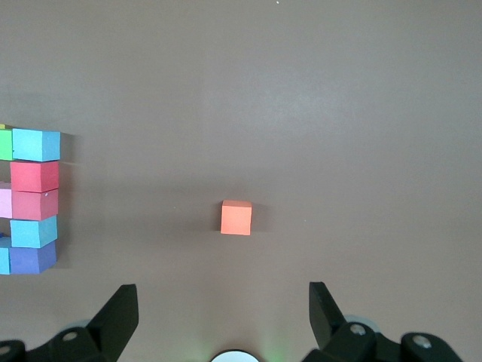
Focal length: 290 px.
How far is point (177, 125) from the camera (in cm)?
63.4
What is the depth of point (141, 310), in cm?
70.0
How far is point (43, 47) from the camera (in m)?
0.608
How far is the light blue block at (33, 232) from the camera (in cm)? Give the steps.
Actual size ≈ 5.8 cm
Edge pixels: (33, 221), (35, 248)
Size in the image = sqrt((35 - 33)^2 + (248 - 221)^2) = 27 px
Depth = focal length * actual size / size in the image = 290 * 5.8 / 27 = 62.3 cm
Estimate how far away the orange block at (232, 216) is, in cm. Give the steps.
Actual size ≈ 6.1 cm
Edge pixels: (221, 216), (250, 218)
Size in the image = sqrt((250 - 221)^2 + (218 - 216)^2) = 29 px
Depth = focal length * actual size / size in the image = 290 * 6.1 / 29 = 61.0 cm
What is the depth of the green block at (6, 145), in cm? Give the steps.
Actual size ≈ 6.2 cm
Edge pixels: (6, 129), (6, 160)
Size in the image = 160 - 129 = 31 px
Depth = focal length * actual size / size in the image = 290 * 6.2 / 31 = 58.0 cm
